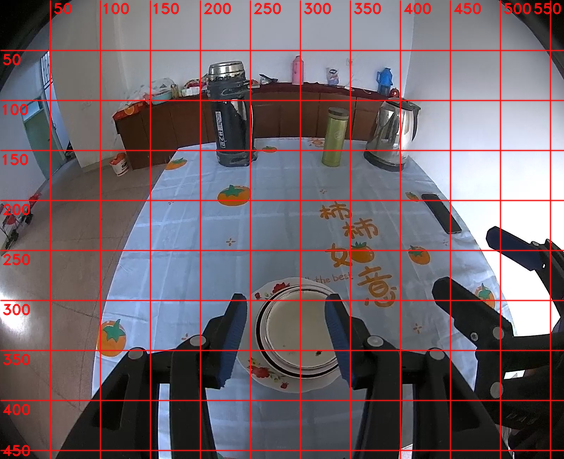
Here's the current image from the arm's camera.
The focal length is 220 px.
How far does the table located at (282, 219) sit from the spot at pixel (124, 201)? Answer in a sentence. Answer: They're about 229.2 centimetres apart.
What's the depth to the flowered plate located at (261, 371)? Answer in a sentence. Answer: The flowered plate located at (261, 371) sits about 25.8 centimetres away.
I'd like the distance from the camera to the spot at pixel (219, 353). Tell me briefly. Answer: About 7.8 centimetres.
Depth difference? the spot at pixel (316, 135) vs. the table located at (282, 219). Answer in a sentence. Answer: My estimate is 171.3 centimetres.
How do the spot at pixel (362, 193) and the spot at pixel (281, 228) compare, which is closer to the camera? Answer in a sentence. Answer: The closer one is the spot at pixel (281, 228).
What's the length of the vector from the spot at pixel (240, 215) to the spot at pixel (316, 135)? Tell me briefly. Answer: Around 210.3 centimetres.
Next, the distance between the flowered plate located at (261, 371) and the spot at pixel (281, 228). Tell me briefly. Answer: roughly 30.3 centimetres
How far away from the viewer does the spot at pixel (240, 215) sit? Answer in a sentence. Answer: I'd estimate 50.3 centimetres.
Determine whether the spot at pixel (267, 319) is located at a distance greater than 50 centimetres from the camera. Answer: No.
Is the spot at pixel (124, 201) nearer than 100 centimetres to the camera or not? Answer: No.
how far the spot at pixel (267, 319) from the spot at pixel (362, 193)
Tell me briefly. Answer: 45.8 centimetres
